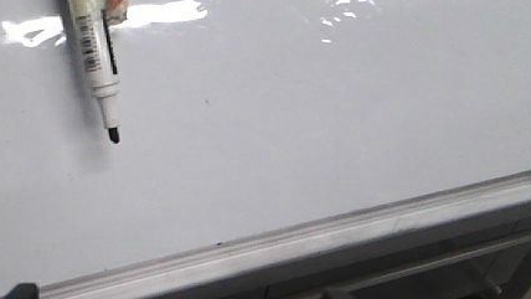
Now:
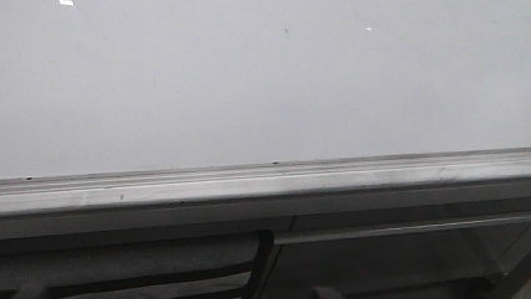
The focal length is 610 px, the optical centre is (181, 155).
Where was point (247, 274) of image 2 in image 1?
out of view
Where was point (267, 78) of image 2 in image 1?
[194, 155]
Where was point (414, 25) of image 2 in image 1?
[341, 75]
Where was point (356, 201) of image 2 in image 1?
[316, 267]
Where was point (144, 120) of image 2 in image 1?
[65, 223]
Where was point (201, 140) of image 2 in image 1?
[133, 234]
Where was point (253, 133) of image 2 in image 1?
[189, 216]
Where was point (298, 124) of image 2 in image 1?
[237, 198]
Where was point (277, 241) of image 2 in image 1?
out of view
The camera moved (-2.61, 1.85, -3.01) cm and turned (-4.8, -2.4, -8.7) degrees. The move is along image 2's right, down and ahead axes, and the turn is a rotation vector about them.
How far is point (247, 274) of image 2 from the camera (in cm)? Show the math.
Match in image 1: out of view, so can't triangulate
Estimated depth ≈ 48.2 cm
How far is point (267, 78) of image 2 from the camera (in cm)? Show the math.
Match in image 1: (194, 155)
Lens distortion: small
Without the rotation = (194, 155) rotated by (4.8, 2.4, 8.7) degrees = (223, 108)
Parallax in x = 223 − 267 = -44 px
Pixels from centre = 223 − 181 = 42 px
Depth = (focal length × move right − pixels from centre × move ahead) ÷ parallax = (610 × (-2.61) − 42 × (-3.01)) ÷ (-44) = (-1592.1 − (-126.42)) ÷ (-44) = -1465.68 ÷ (-44) = 33.3 cm
